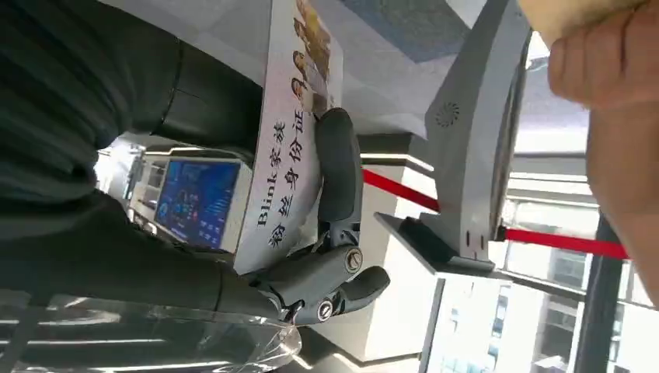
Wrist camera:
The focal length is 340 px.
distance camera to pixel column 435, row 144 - 1.250 m.
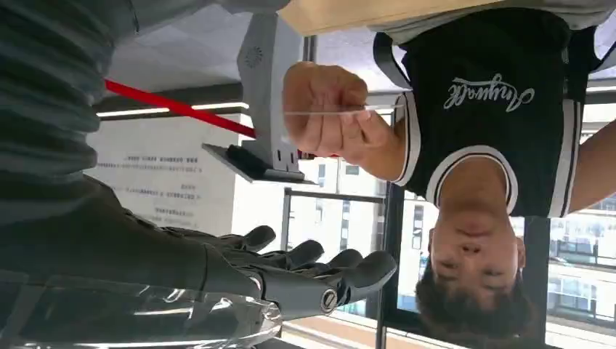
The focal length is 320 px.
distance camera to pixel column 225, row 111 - 3.564 m.
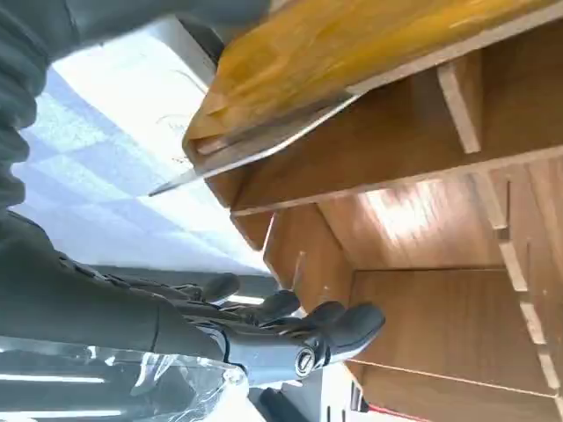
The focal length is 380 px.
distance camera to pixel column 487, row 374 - 0.166 m.
